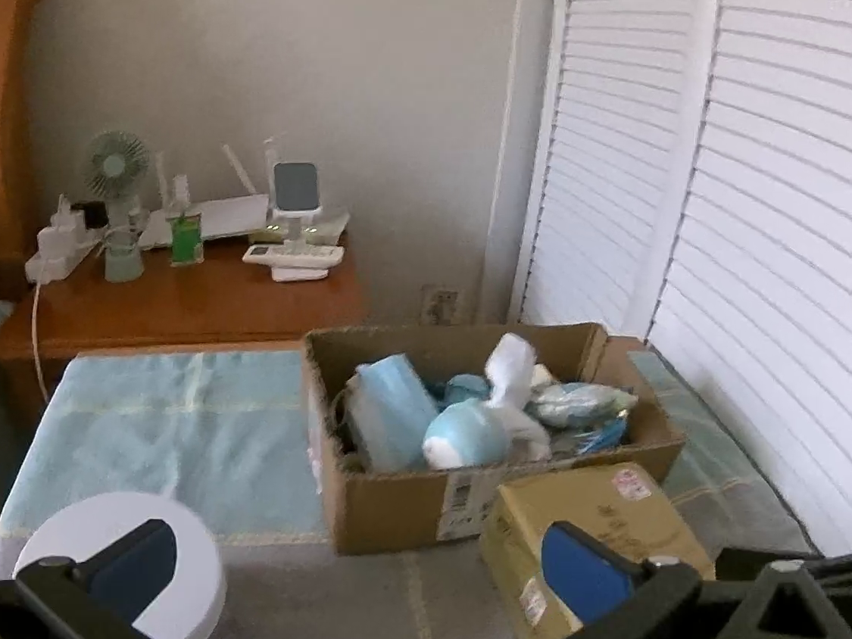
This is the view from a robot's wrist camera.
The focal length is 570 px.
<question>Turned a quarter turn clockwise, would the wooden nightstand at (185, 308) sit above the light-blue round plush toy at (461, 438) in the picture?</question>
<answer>yes</answer>
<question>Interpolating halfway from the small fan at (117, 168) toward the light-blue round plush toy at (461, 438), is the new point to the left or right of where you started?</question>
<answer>right</answer>
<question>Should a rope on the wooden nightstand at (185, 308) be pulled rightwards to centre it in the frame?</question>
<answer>yes</answer>
